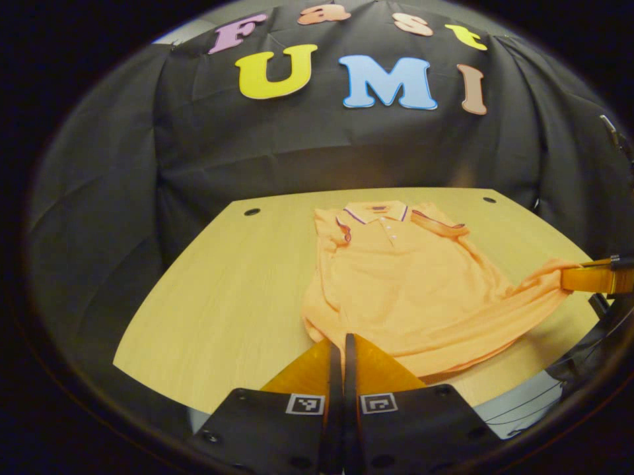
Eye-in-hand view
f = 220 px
Of the spot at (504, 331) and the spot at (187, 316), the shallower in depth is the spot at (504, 331).
Ranking the spot at (271, 214) and the orange shirt @ (407, 277) by depth, the farther comes out as the spot at (271, 214).
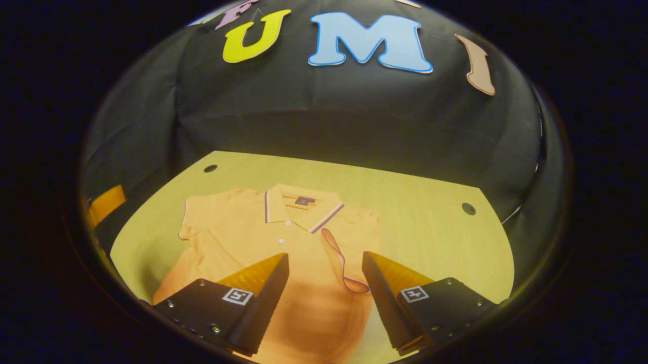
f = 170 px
Of the table @ (430, 227) and the spot at (215, 262), the shallower in depth is the spot at (215, 262).
Ranking the spot at (452, 227) and the spot at (272, 138) by depth, the farther comes out as the spot at (272, 138).
